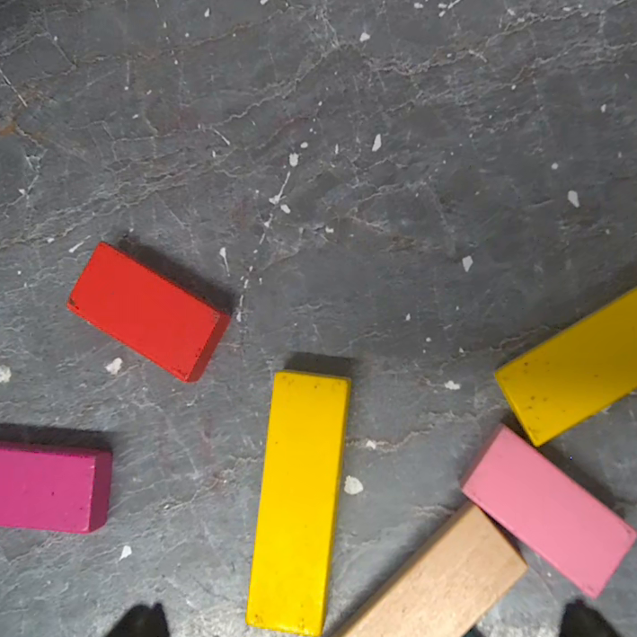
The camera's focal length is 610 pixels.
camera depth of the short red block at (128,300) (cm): 25
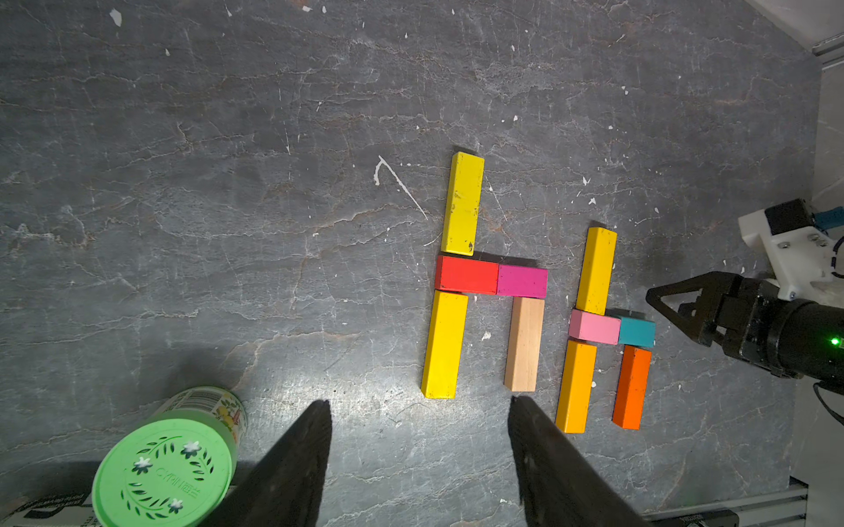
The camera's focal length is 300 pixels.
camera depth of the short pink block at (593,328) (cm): 33
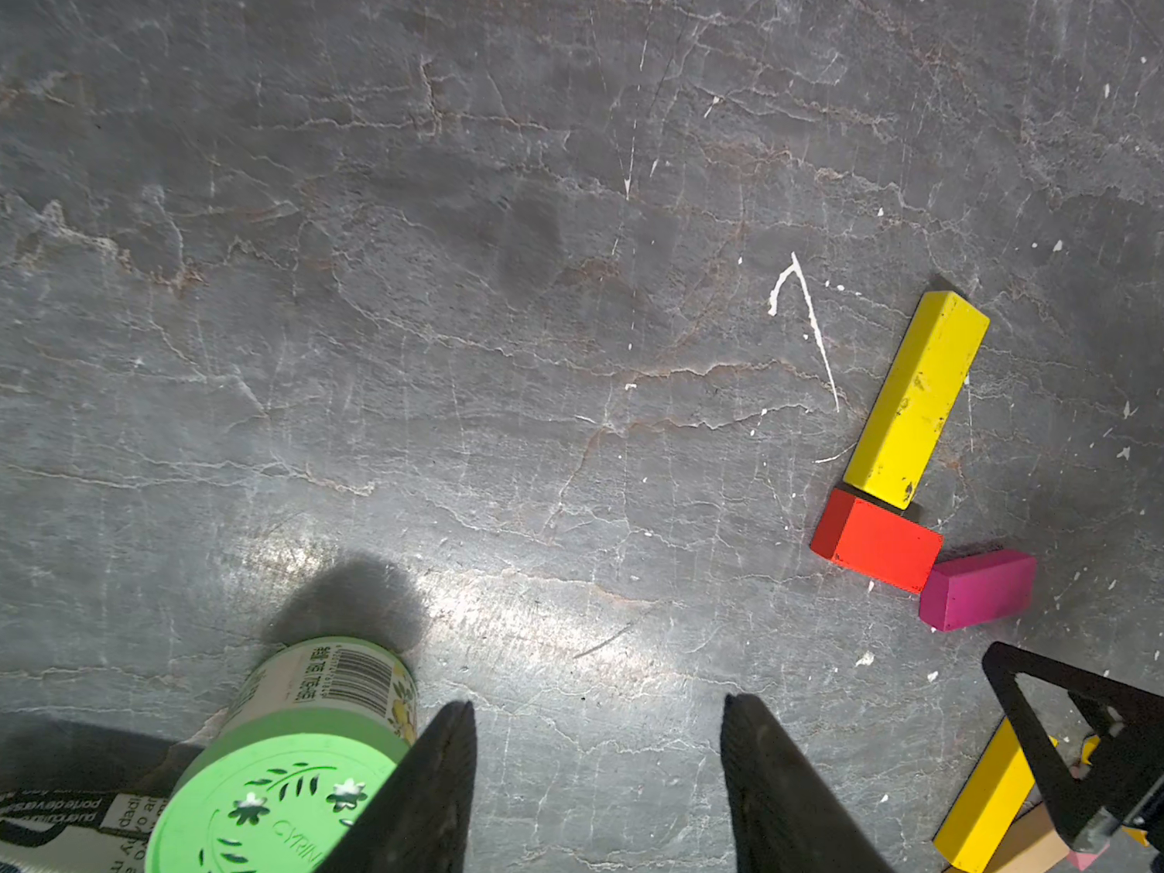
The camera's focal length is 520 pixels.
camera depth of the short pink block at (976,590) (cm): 26
